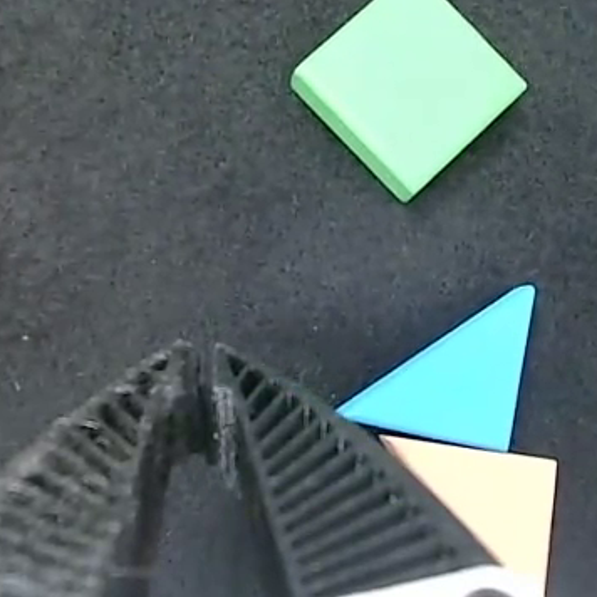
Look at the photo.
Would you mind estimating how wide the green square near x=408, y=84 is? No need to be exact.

The green square near x=408, y=84: about 4 cm.

